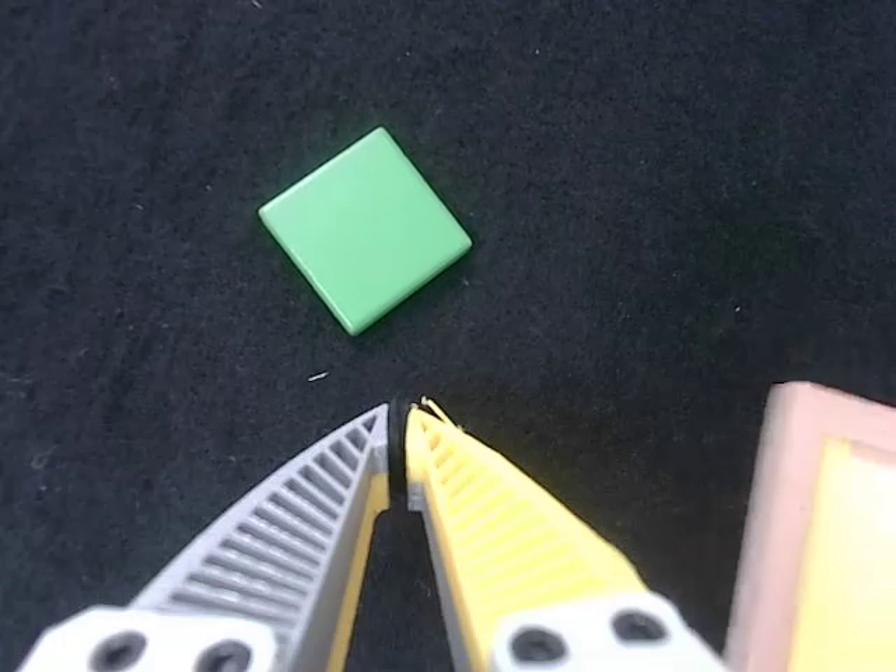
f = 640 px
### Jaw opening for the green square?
35 mm

